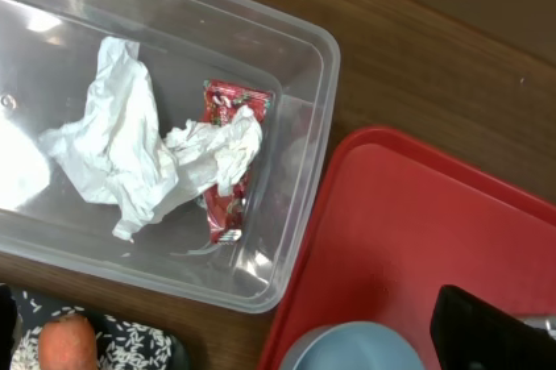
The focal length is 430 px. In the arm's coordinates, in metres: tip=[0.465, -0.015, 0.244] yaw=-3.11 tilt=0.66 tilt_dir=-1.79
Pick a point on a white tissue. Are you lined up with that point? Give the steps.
White tissue: at (141, 174)
Where the gripper would land if lowered straight down: (166, 255)
Error right in the image ≈ -0.021 m
Error up in the image ≈ 0.058 m
Image right, in the arm's axes = (cos(yaw), sin(yaw)) = (cos(-3.11), sin(-3.11)) = (-1.000, -0.032)
Image up, in the arm's axes = (-sin(yaw), cos(yaw)) = (0.032, -1.000)
Move = error right · image right + error up · image up = -0.021 · (-1.000, -0.032) + 0.058 · (0.032, -1.000) = (0.023, -0.057) m
New position = tip + move = (0.465, -0.015) + (0.023, -0.057) = (0.488, -0.072) m
Length of the move = √(0.023² + (-0.057)²) = 0.061 m
Lined up (within 0.02 m)? 0.061 ≥ 0.02, so no
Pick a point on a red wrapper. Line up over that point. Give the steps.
Red wrapper: at (229, 96)
Where the gripper would land if lowered straight down: (166, 255)
Error right in the image ≈ 0.046 m
Error up in the image ≈ 0.126 m
Image right, in the arm's axes = (cos(yaw), sin(yaw)) = (cos(-3.11), sin(-3.11)) = (-1.000, -0.032)
Image up, in the arm's axes = (-sin(yaw), cos(yaw)) = (0.032, -1.000)
Move = error right · image right + error up · image up = 0.046 · (-1.000, -0.032) + 0.126 · (0.032, -1.000) = (-0.042, -0.127) m
New position = tip + move = (0.465, -0.015) + (-0.042, -0.127) = (0.423, -0.142) m
Length of the move = √((-0.042)² + (-0.127)²) = 0.134 m
Already lined up (within 0.02 m)? 0.134 ≥ 0.02, so no
